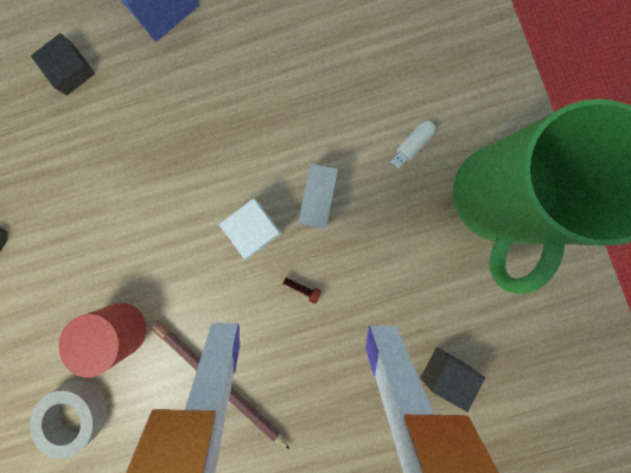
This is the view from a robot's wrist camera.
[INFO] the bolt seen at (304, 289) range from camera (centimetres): 27.1
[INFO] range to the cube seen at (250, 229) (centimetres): 24.7
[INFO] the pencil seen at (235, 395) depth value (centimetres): 27.1
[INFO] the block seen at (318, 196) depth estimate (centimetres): 25.4
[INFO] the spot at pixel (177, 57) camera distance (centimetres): 27.7
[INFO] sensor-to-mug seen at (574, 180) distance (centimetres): 26.5
